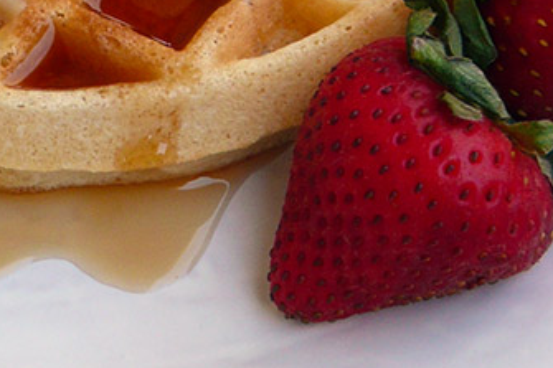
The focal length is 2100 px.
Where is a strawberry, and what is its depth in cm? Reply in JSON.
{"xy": [410, 179], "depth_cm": 30.2}
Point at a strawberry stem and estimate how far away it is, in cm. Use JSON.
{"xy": [474, 84], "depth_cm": 30.6}
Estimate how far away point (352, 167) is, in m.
0.308
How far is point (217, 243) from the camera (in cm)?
34.1
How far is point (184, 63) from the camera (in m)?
0.338
